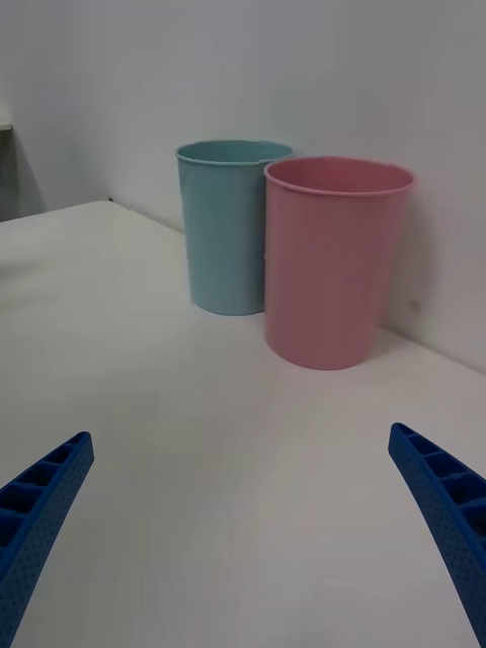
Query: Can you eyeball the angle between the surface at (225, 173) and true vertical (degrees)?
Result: around 2 degrees
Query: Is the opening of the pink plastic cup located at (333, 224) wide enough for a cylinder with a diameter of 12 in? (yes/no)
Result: no
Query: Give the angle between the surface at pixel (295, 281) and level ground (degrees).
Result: around 89 degrees
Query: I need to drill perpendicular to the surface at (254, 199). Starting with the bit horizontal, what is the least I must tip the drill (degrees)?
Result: around 4 degrees
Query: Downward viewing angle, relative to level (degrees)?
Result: around 34 degrees
